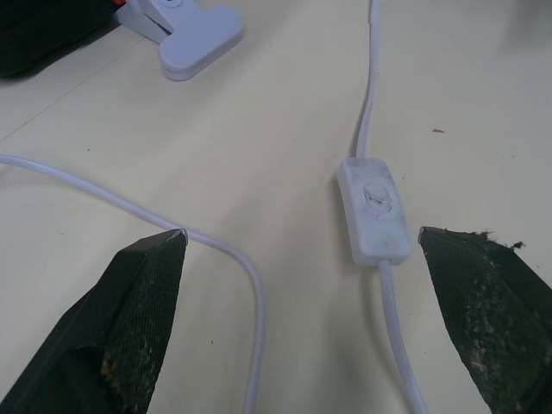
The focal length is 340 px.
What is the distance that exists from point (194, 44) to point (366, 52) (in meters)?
0.126

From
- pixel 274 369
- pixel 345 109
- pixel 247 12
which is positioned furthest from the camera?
pixel 247 12

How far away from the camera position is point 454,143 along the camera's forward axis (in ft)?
0.683

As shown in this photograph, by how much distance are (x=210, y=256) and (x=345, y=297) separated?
0.230ft

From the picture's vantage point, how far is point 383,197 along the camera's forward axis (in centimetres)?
16.4

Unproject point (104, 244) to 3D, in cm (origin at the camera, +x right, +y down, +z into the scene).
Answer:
(-9.1, 1.9, 18.0)

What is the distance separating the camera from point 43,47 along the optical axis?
24.1cm

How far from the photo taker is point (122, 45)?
26.5cm

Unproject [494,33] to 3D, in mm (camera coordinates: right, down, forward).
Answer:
(170, -137, 261)

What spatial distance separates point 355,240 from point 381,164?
4.7 centimetres

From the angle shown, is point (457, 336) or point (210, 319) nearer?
point (457, 336)

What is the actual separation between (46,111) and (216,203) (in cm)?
14.7

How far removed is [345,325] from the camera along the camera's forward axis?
0.157m

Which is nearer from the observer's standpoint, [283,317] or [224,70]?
[283,317]

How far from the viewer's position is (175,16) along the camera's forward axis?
0.774 ft

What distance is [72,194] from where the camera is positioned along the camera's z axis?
19.6cm

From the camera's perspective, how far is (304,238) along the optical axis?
7.08 inches

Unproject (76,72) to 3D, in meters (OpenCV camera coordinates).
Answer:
(-0.149, -0.101, 0.251)

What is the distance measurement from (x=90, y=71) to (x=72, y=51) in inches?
1.20

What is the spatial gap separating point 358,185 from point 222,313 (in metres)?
0.089

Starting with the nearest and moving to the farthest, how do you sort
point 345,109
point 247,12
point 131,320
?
point 131,320 → point 345,109 → point 247,12

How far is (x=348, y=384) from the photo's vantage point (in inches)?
5.69

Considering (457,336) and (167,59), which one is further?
(167,59)
